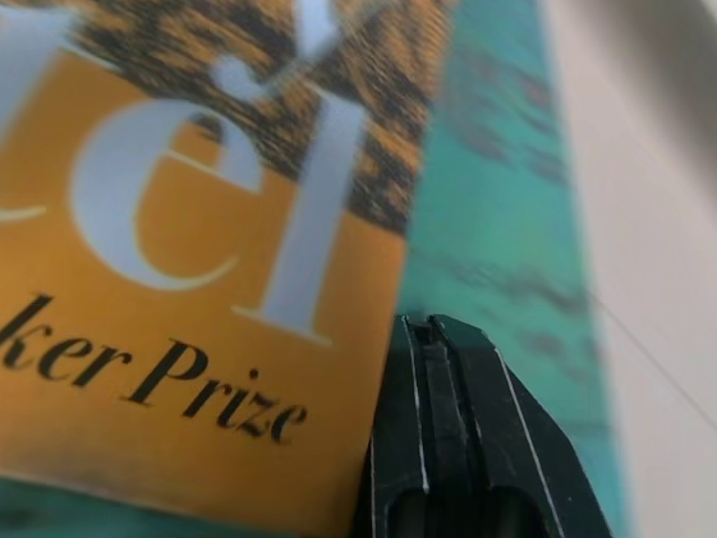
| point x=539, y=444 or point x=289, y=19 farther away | Point x=289, y=19. |
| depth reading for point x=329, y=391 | 2.6 inches. |
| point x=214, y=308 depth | 2.7 inches. |
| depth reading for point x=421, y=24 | 4.1 inches. |
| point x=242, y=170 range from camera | 3.1 inches. |
